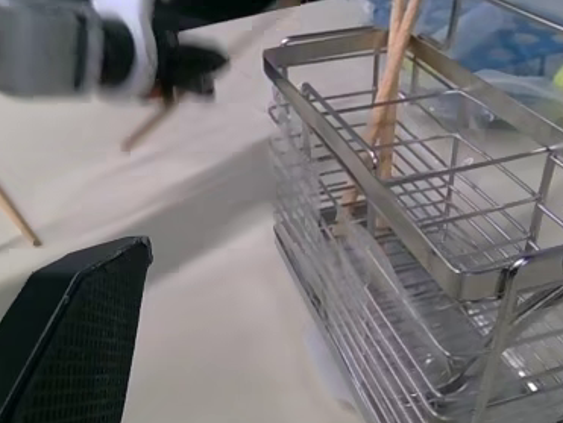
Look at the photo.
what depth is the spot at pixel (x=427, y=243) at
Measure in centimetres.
18.5 centimetres
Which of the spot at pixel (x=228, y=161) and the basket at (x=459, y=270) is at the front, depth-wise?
the basket at (x=459, y=270)
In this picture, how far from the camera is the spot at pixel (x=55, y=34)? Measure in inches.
12.8 inches
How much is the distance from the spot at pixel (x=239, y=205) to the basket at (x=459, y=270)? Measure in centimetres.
29.8 centimetres
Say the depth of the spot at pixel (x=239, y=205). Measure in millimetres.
462 millimetres
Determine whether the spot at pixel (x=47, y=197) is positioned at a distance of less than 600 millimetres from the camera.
yes
